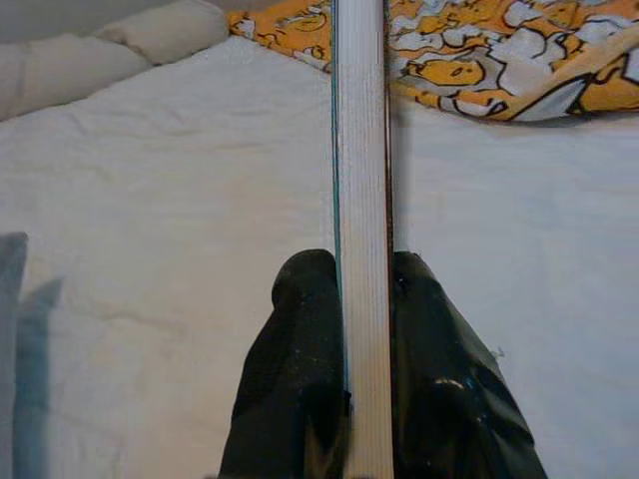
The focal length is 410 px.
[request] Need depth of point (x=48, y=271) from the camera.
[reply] Roughly 44.0 centimeters from the viewpoint.
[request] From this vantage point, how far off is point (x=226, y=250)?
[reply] 42.2 centimeters, roughly.
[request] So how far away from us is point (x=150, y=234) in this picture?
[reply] 46.6 centimeters, roughly.
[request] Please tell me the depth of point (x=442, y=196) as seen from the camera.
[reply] Close to 43.3 centimeters.
